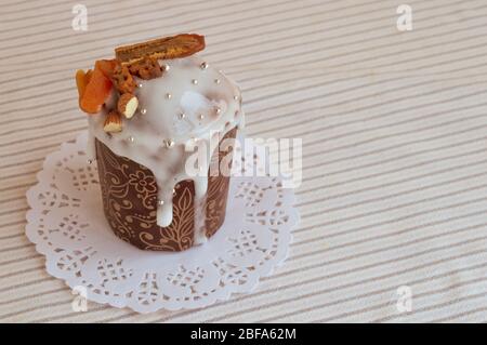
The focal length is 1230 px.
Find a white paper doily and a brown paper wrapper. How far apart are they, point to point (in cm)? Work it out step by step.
White paper doily: at (149, 270), depth: about 72.8 cm
Brown paper wrapper: at (143, 202), depth: about 71.3 cm
Offset across the image: about 4.1 cm
Depth offset = 72.8 - 71.3 = 1.5 cm
Total distance = sqrt(offset across the image^2 + depth offset^2) = sqrt(4.1^2 + 1.5^2) = 4.4 cm
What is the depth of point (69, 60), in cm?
88.3
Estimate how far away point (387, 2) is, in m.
0.957
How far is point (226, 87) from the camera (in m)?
0.709
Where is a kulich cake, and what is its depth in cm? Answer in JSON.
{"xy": [160, 140], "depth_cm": 68.2}
